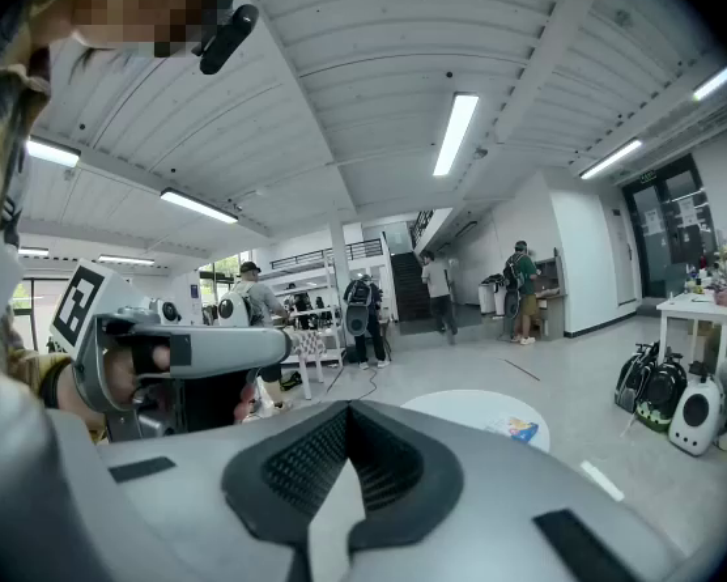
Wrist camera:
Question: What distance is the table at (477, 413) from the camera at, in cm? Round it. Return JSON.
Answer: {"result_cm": 54}

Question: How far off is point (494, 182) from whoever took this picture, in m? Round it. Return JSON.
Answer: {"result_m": 3.02}

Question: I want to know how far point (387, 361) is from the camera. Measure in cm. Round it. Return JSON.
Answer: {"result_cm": 300}

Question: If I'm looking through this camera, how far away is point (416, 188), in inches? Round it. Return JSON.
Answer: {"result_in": 129}

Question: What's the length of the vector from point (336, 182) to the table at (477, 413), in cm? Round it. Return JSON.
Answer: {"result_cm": 287}

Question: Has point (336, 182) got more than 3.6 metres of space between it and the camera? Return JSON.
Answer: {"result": false}

